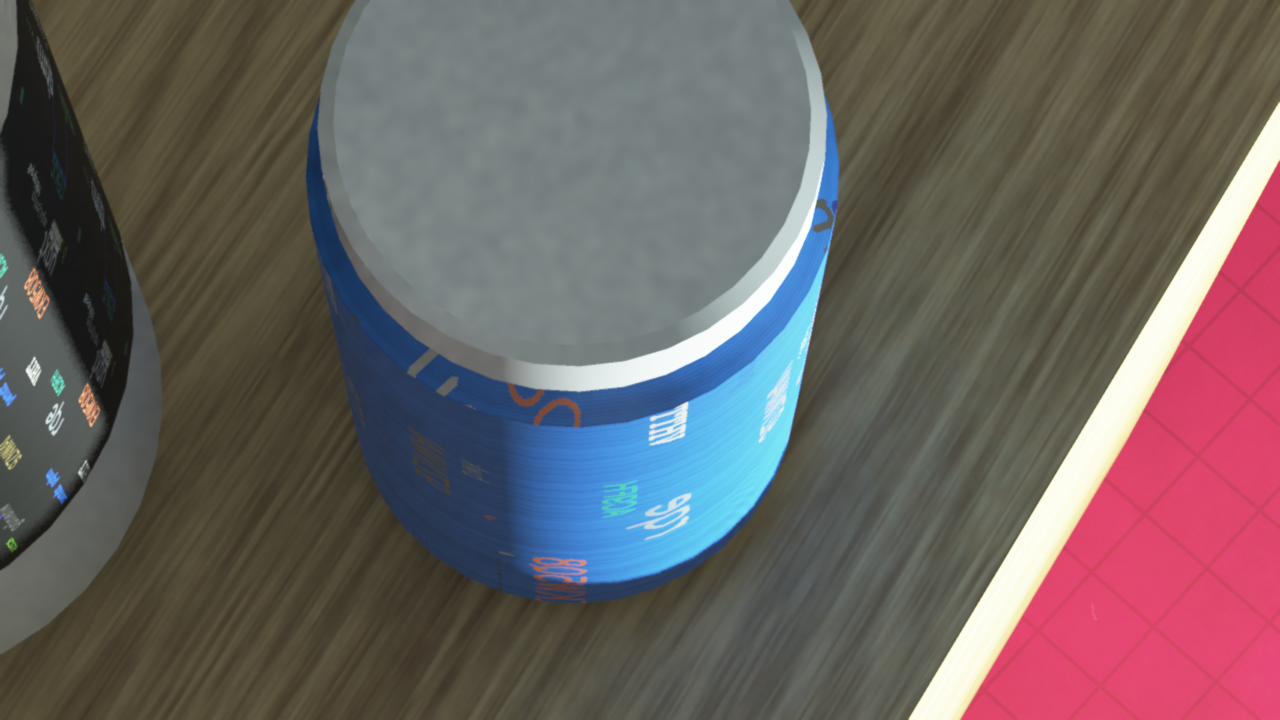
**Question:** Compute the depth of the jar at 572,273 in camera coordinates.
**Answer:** roughly 45.1 centimeters

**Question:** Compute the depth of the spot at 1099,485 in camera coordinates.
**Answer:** roughly 114.2 centimeters

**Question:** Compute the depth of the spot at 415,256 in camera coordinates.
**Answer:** roughly 45.1 centimeters

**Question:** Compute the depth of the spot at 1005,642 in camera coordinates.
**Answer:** roughly 112.2 centimeters

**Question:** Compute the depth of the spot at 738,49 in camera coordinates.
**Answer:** roughly 45.9 centimeters

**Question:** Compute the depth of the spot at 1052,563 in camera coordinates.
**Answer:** roughly 112.5 centimeters

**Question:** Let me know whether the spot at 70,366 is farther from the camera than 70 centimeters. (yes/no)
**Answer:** no

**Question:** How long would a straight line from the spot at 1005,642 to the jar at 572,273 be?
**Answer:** roughly 68.7 centimeters

